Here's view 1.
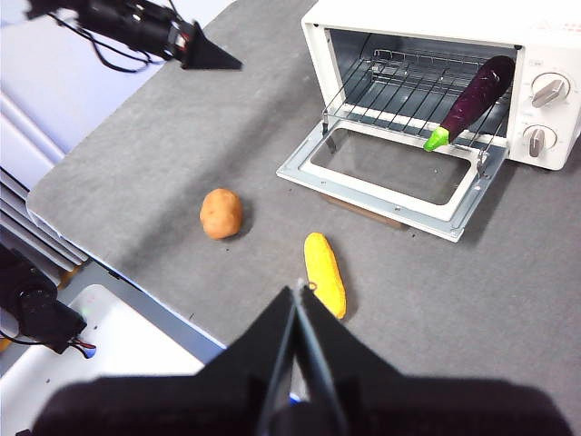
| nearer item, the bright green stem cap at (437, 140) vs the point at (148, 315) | The bright green stem cap at (437, 140) |
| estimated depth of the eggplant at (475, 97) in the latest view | 511 mm |
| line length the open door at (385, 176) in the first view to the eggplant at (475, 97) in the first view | 171 mm |
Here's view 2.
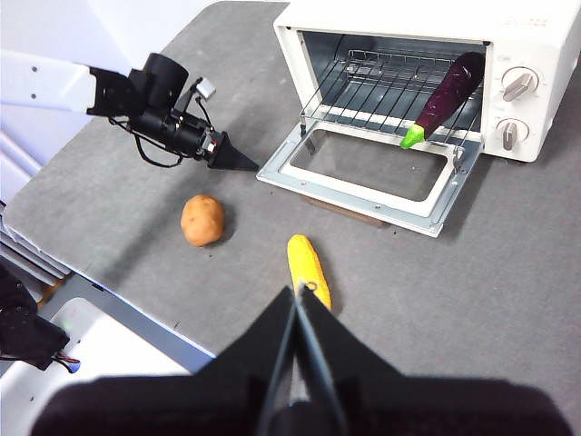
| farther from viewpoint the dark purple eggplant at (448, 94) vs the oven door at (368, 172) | The oven door |
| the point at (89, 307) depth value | 633 mm |
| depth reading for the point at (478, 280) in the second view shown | 492 mm |
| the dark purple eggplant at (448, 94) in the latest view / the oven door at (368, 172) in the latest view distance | 166 mm |
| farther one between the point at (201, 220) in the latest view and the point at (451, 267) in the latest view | The point at (201, 220) in the latest view |
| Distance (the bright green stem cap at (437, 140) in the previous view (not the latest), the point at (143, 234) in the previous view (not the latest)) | 496 mm |
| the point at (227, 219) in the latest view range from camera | 663 mm |
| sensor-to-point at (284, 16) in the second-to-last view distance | 997 mm |
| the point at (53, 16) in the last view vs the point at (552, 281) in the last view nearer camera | The point at (552, 281) in the last view |
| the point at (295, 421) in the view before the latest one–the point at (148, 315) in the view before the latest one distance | 577 mm |
